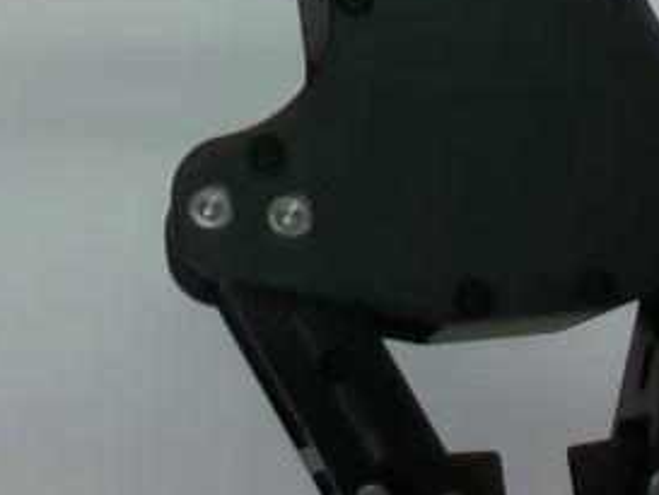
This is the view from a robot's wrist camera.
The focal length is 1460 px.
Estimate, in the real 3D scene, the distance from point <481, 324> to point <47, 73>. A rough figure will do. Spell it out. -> thirty-three centimetres
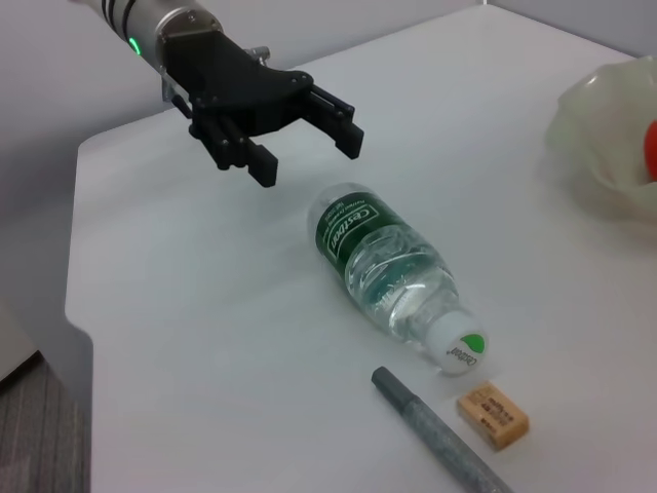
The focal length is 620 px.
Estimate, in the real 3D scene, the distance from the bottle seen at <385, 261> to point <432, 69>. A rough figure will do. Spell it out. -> forty-four centimetres
